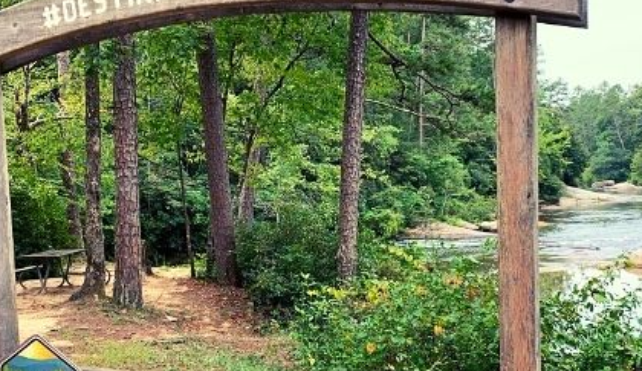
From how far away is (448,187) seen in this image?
31.8 m

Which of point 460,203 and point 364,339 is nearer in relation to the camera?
point 364,339

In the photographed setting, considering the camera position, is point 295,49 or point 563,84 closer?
point 295,49

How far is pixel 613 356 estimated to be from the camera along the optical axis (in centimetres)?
463

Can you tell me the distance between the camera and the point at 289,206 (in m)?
13.4

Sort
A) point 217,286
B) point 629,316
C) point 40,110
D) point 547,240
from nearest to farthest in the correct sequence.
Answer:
1. point 629,316
2. point 217,286
3. point 40,110
4. point 547,240

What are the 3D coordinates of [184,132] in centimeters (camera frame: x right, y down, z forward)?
(-268, -104, 1500)

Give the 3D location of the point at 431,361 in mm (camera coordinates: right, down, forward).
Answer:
(809, 1282, 5388)

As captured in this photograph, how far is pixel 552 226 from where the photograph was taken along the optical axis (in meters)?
30.7

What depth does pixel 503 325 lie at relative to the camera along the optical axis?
2.36 m

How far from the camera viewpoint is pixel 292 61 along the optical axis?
13.9 meters

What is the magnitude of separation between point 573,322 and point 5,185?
12.3 ft

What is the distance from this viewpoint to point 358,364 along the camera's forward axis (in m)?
5.77

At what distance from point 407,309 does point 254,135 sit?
10147 mm

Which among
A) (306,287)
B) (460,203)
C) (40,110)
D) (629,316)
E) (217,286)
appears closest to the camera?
(629,316)

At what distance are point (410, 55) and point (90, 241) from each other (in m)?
6.31

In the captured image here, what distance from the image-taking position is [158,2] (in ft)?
9.26

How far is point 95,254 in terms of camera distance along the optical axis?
36.3 feet

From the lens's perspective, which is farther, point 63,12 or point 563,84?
point 563,84

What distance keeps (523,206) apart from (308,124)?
13350 millimetres

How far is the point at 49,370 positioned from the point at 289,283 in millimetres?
7985

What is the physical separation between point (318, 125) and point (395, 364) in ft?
35.3

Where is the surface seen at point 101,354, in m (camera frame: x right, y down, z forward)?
(-2.14, 1.66, 7.38)
